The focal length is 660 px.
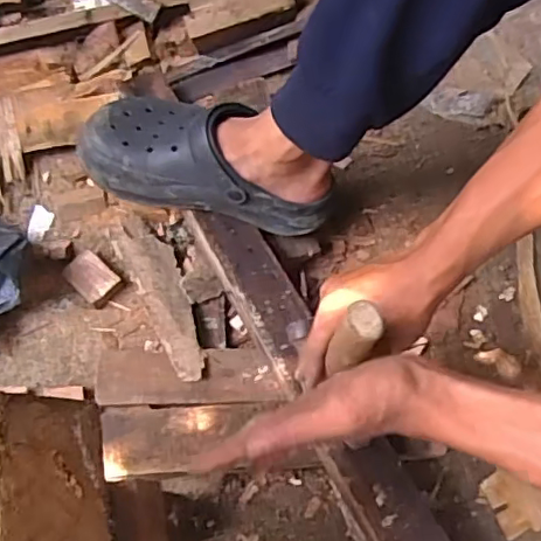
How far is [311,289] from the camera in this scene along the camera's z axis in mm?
760

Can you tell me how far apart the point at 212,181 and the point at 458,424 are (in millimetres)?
374

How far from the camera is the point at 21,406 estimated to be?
0.20 m

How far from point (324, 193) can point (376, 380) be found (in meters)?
0.32

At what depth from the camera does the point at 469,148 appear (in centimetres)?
79.6

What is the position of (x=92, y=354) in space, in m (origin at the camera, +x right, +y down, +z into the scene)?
(-0.194, 0.092, 0.730)

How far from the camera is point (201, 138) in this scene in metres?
0.67

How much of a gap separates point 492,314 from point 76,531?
2.021 ft

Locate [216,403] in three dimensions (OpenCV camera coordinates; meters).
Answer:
(-0.054, 0.135, 0.676)

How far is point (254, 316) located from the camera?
2.177ft

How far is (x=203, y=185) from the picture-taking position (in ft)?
2.19

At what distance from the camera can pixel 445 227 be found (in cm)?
45.6

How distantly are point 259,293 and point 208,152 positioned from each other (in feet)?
0.50

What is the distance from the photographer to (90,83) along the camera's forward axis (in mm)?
786

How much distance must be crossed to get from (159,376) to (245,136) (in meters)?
0.26

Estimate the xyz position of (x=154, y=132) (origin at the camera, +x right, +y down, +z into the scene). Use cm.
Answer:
(-11.8, -14.1, 67.7)

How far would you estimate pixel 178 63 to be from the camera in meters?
0.86
